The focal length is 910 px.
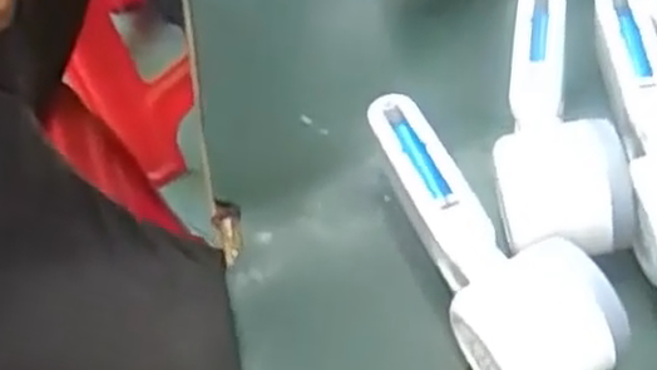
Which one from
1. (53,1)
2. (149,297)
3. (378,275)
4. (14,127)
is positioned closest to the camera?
(378,275)

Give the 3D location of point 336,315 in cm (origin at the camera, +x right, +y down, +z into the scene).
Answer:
(0.4, 6.0, 42.4)

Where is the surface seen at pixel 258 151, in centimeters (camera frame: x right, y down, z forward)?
(-5.2, -2.6, 74.5)

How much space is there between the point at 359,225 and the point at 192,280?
167 millimetres

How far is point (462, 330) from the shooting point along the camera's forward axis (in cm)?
35.7

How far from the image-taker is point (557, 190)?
375mm

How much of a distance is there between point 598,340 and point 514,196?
0.08 metres

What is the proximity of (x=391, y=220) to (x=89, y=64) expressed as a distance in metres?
1.04

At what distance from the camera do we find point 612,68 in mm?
424

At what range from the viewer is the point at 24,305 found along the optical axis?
0.58m

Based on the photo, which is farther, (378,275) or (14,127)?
(14,127)

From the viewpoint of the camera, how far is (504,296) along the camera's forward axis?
35.4 cm

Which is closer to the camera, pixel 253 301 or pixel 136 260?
pixel 253 301

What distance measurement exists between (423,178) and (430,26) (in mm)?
188

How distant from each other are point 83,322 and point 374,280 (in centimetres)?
20.8

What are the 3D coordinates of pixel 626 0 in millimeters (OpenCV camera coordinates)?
(149, -93, 449)

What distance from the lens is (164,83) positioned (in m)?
1.43

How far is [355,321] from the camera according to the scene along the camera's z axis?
0.42 m

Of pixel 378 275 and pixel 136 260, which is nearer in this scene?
pixel 378 275

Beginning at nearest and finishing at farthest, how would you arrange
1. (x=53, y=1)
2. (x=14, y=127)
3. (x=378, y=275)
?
(x=378, y=275) < (x=14, y=127) < (x=53, y=1)

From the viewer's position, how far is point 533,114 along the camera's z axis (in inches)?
16.30

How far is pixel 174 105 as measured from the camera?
1438 mm

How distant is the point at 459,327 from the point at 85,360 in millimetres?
265
